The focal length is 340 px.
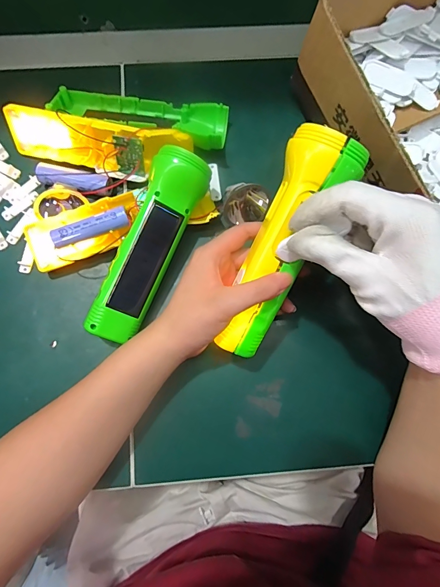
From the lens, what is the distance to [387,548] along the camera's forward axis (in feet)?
0.801

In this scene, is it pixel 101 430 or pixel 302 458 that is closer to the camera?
pixel 101 430

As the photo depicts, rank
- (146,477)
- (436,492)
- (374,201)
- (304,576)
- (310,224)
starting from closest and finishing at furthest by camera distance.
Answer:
(374,201) < (310,224) < (436,492) < (146,477) < (304,576)

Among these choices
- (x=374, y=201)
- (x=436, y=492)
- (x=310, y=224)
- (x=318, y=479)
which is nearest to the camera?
(x=374, y=201)

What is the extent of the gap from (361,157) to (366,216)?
6.1 cm

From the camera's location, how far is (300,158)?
22.2 centimetres

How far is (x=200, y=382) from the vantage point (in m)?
0.292

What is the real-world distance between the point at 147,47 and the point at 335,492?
1.724 ft

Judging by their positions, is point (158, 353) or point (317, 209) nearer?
point (317, 209)

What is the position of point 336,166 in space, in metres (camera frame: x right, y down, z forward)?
(0.072, -0.079, 0.210)

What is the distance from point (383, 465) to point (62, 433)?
0.782 ft

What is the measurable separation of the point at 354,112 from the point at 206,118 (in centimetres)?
13.6

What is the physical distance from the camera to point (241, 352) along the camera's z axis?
251mm

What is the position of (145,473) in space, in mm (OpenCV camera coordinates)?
(-61, 149, 277)

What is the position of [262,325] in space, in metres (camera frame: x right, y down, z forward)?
(0.031, 0.024, 0.247)

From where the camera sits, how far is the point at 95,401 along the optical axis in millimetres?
233

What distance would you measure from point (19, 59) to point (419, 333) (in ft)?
1.447

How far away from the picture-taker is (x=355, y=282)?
19.5 cm

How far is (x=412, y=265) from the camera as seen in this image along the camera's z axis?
177mm

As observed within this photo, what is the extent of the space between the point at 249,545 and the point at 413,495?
0.201 metres

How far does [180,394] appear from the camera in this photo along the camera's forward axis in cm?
29.1

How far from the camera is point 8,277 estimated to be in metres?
0.301
